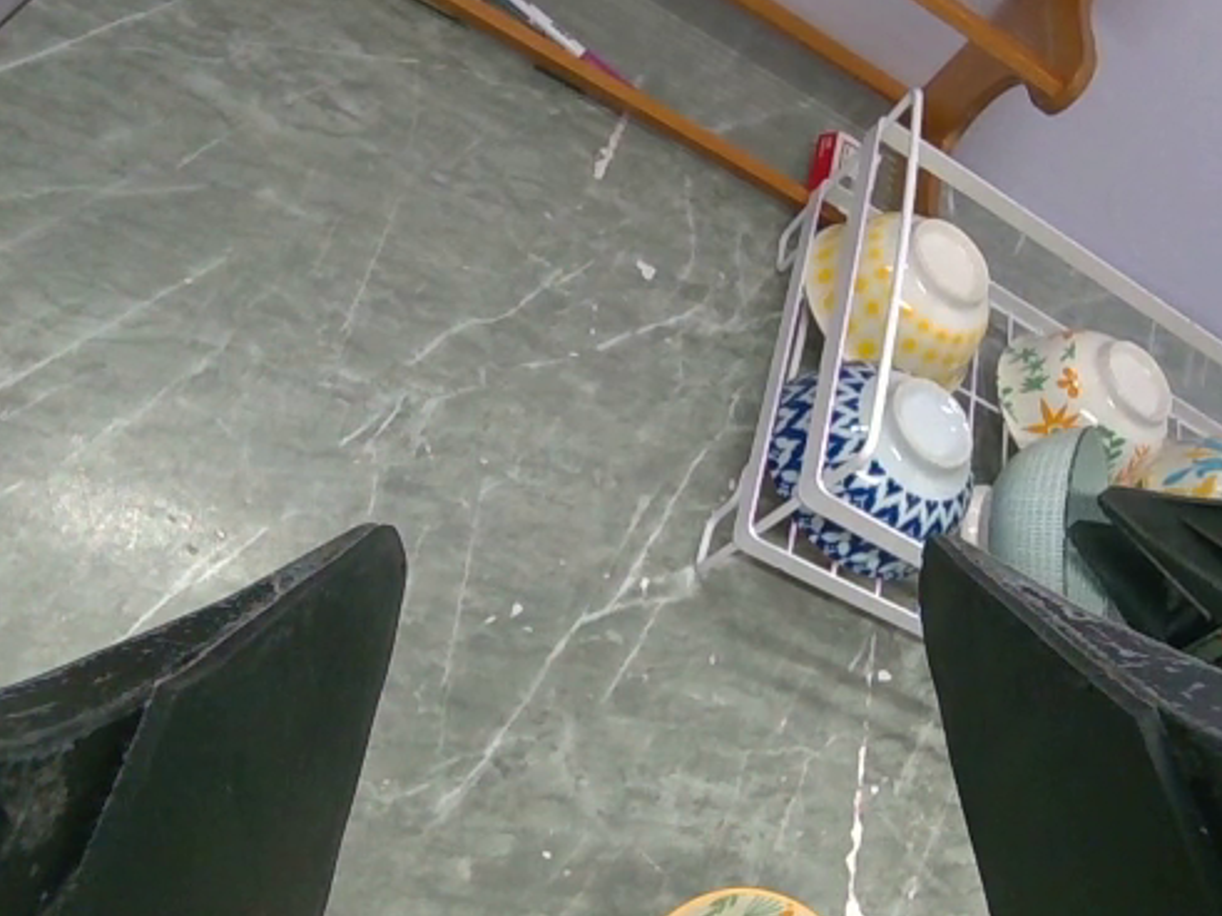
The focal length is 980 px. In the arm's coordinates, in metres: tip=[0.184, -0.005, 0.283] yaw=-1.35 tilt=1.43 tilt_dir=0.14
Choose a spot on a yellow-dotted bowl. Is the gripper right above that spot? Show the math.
Yellow-dotted bowl: at (944, 322)
Where the gripper would land: (300, 816)
Offset right in the image ~ 0.267 m
Offset up in the image ~ 0.263 m
Image right, in the arm's axes = (cos(yaw), sin(yaw)) = (cos(-1.35), sin(-1.35)) = (0.219, -0.976)
Image up, in the arm's axes = (-sin(yaw), cos(yaw)) = (0.976, 0.219)
Move = offset right * image right + offset up * image up = 0.267 * (0.219, -0.976) + 0.263 * (0.976, 0.219) = (0.315, -0.203) m
New position = tip + move = (0.184, -0.005) + (0.315, -0.203) = (0.499, -0.208) m
Length of the move = sqrt(0.315**2 + (-0.203)**2) = 0.375 m
Lined up (within 0.02 m)? 0.375 >= 0.02, so no
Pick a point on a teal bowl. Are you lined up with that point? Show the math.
Teal bowl: at (1049, 489)
Where the gripper would land: (300, 816)
Offset right in the image ~ 0.333 m
Offset up in the image ~ 0.182 m
Image right, in the arm's axes = (cos(yaw), sin(yaw)) = (cos(-1.35), sin(-1.35)) = (0.219, -0.976)
Image up, in the arm's axes = (-sin(yaw), cos(yaw)) = (0.976, 0.219)
Move = offset right * image right + offset up * image up = 0.333 * (0.219, -0.976) + 0.182 * (0.976, 0.219) = (0.251, -0.285) m
New position = tip + move = (0.184, -0.005) + (0.251, -0.285) = (0.435, -0.290) m
Length of the move = sqrt(0.251**2 + (-0.285)**2) = 0.380 m
Lined up (within 0.02 m)? 0.380 >= 0.02, so no
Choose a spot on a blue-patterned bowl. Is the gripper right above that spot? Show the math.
Blue-patterned bowl: at (914, 484)
Where the gripper would land: (300, 816)
Offset right in the image ~ 0.226 m
Offset up in the image ~ 0.152 m
Image right, in the arm's axes = (cos(yaw), sin(yaw)) = (cos(-1.35), sin(-1.35)) = (0.219, -0.976)
Image up, in the arm's axes = (-sin(yaw), cos(yaw)) = (0.976, 0.219)
Move = offset right * image right + offset up * image up = 0.226 * (0.219, -0.976) + 0.152 * (0.976, 0.219) = (0.198, -0.187) m
New position = tip + move = (0.184, -0.005) + (0.198, -0.187) = (0.382, -0.192) m
Length of the move = sqrt(0.198**2 + (-0.187)**2) = 0.272 m
Lined up (within 0.02 m)? 0.272 >= 0.02, so no
